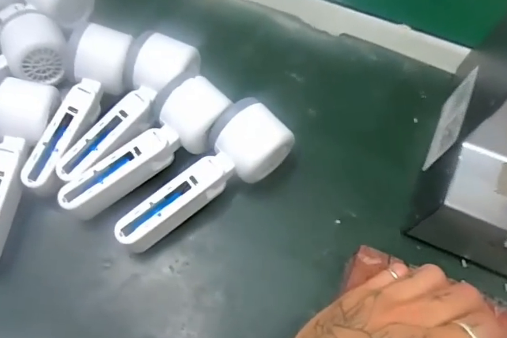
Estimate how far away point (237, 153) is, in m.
0.35
